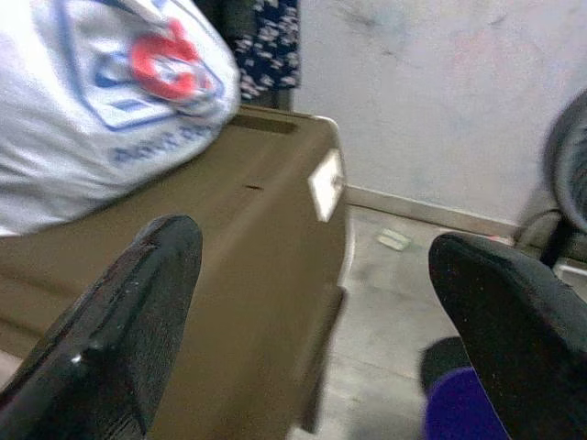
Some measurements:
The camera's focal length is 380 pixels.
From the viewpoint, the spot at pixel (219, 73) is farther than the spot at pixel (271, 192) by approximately 7.9 centimeters.
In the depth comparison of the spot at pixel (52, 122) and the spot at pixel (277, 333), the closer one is the spot at pixel (52, 122).
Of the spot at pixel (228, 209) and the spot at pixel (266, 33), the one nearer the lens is the spot at pixel (228, 209).
